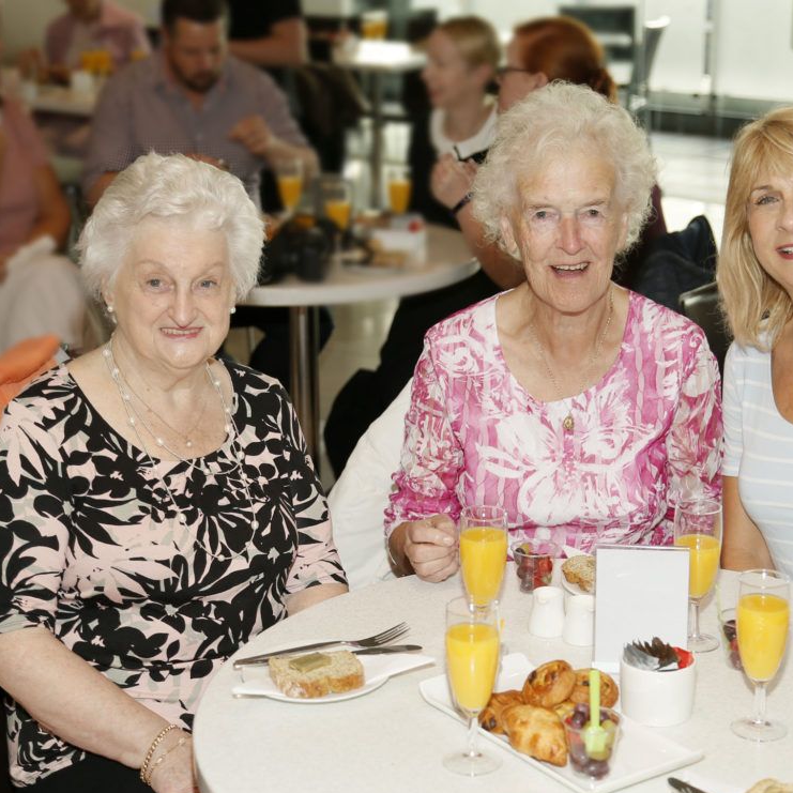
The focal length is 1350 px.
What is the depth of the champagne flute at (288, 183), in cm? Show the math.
Opposite edges: (289, 160), (293, 212)
True size ≈ 20.0 cm
Apparent size = √((293 - 289)² + (212 - 160)²) = 52 px
Depth = focal length × true size / apparent size = 1350 × 20.0 / 52 = 519.2 cm
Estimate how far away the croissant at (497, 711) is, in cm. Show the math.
Opposite edges: (513, 689), (485, 730)
True size ≈ 5.9 cm
Apparent size = √((513 - 485)² + (730 - 689)²) = 50 px
Depth = focal length × true size / apparent size = 1350 × 5.9 / 50 = 159.3 cm
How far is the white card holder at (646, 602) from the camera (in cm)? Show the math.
Opposite edges: (616, 546), (616, 674)
True size ≈ 16.2 cm
Apparent size = 674 - 546 = 128 px
Depth = focal length × true size / apparent size = 1350 × 16.2 / 128 = 170.9 cm
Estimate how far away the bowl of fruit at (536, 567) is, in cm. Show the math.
Opposite edges: (530, 542), (530, 592)
True size ≈ 7.5 cm
Apparent size = 592 - 542 = 50 px
Depth = focal length × true size / apparent size = 1350 × 7.5 / 50 = 202.5 cm
